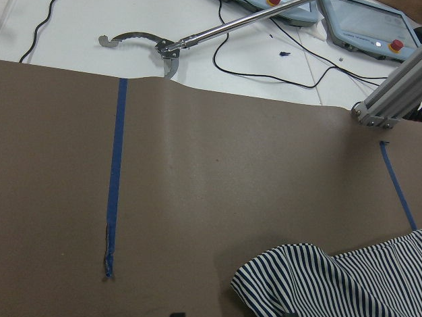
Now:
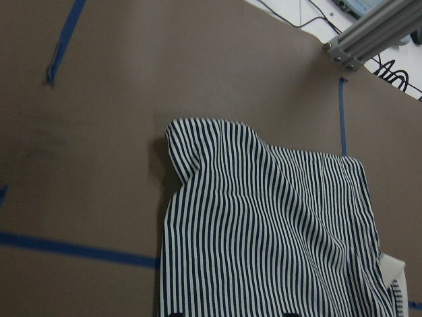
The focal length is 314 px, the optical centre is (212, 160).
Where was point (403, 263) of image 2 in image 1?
out of view
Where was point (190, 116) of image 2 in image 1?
[252, 253]
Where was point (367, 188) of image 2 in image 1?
out of view
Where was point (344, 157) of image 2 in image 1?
[414, 234]
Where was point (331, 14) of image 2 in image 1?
[340, 60]
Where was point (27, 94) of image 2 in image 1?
[92, 298]
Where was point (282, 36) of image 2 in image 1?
[309, 121]
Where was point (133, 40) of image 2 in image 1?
[174, 192]
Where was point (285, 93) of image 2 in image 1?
[332, 183]
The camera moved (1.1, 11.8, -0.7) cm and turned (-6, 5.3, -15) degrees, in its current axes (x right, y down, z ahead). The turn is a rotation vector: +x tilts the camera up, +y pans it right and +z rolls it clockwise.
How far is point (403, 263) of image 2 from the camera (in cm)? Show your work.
In image 1: out of view, so can't triangulate
Depth by eye ≈ 43.3 cm
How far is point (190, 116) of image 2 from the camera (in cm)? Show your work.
In image 1: (252, 253)
Lens distortion: small
Without the rotation = (252, 253) rotated by (6, -5.3, 15) degrees = (202, 221)
Disparity in y = 221 - 116 = 105 px
Pixels from centre = 221 - 160 = 61 px
Depth = (focal length × move down - pixels from centre × move ahead) / disparity = (314 × 11.8 - 61 × (-0.7)) / 105 = (3705.2 - (-42.7)) / 105 = 3747.9 / 105 = 35.7 cm
